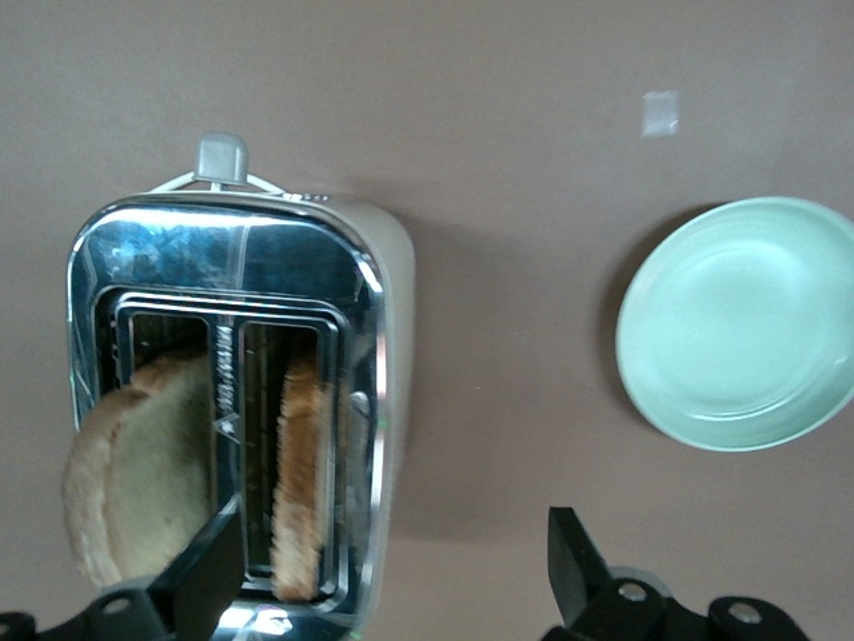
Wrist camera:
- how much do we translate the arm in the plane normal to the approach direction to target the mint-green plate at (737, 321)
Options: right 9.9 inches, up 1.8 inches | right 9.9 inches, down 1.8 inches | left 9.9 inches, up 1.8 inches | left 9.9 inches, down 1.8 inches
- right 9.9 inches, up 1.8 inches
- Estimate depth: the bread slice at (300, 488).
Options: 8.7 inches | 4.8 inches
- 8.7 inches
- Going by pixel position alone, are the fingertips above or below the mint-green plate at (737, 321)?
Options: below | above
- below
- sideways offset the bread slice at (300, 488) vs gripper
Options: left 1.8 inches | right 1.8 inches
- left 1.8 inches
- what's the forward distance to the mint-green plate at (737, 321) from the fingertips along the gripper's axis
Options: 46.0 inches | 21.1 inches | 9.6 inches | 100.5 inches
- 9.6 inches
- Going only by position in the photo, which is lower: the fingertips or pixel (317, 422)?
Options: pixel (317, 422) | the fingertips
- the fingertips
